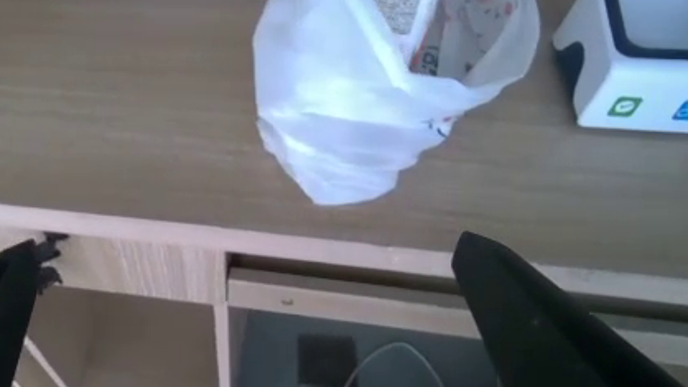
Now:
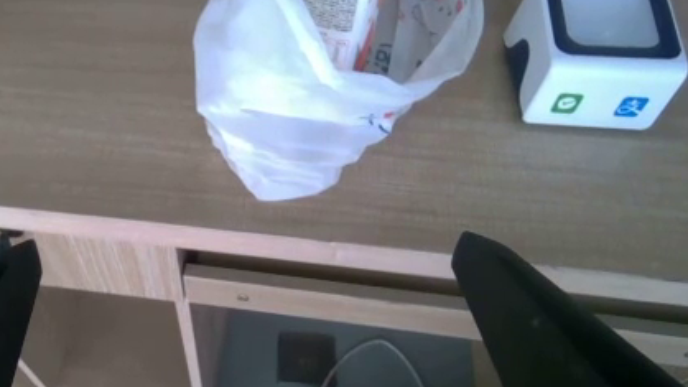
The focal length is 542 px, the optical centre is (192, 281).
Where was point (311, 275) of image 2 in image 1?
[357, 279]
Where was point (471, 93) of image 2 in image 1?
[526, 96]
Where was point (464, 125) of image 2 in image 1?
[516, 129]
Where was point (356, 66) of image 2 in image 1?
[412, 69]
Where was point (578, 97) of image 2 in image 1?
[637, 101]
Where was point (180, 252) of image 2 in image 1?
[227, 256]
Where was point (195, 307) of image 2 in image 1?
[232, 310]
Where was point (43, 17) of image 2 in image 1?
[83, 18]
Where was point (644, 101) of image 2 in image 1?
out of view
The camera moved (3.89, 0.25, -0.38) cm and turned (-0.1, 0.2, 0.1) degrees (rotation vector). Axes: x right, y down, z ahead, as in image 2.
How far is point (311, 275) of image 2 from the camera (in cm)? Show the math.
Match in image 1: (357, 279)
Lens distortion: small
Corrected for the turn = (357, 279) rotated by (0.1, -0.2, -0.1) degrees = (355, 278)
Disparity in x = 355 - 311 = 44 px
Pixels from centre = 355 - 192 = 163 px
Depth = (focal length * move right - pixels from centre * move ahead) / disparity = (542 * 3.89 - 163 * (-0.38)) / 44 = (2108.38 - (-61.94)) / 44 = 2170.32 / 44 = 49.3 cm
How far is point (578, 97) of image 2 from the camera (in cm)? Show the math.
Match in image 1: (637, 101)
Lens distortion: too large to triangulate
Estimated depth ~ 40.7 cm
